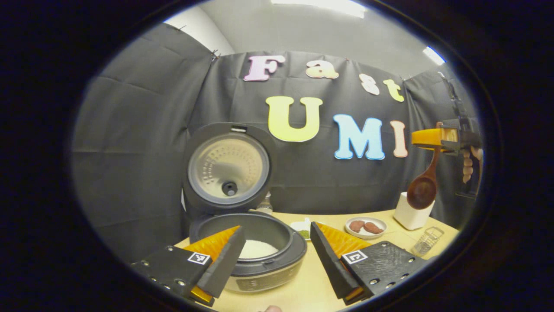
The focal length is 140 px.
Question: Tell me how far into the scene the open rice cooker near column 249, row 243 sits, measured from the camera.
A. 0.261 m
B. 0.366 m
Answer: B

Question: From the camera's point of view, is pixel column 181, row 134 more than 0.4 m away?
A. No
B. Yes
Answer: B

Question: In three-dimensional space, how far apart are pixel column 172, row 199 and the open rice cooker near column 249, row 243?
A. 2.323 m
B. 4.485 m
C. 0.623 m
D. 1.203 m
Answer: C

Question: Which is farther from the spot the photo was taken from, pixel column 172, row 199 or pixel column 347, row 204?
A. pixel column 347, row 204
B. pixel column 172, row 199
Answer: A

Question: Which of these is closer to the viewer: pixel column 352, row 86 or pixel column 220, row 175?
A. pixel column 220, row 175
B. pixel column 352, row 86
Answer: A

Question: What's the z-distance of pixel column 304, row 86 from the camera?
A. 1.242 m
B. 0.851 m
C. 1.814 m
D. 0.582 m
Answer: B

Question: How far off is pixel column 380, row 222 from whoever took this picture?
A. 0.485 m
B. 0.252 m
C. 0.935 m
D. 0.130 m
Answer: A

